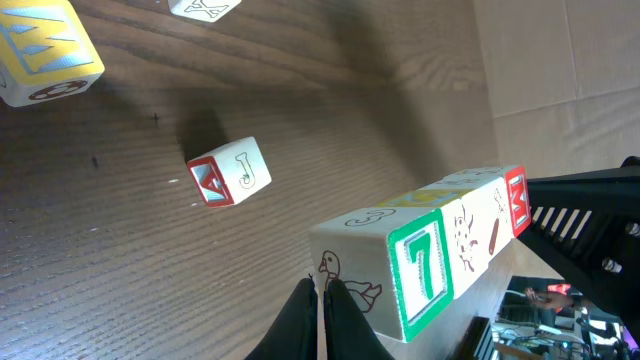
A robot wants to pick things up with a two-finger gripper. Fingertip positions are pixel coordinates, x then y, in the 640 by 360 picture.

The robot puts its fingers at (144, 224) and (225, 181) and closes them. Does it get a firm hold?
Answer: No

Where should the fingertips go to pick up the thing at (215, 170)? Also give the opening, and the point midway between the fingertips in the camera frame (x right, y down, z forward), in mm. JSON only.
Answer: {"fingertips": [[201, 121], [239, 223]], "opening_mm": 66, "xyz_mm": [-61, -4, 196]}

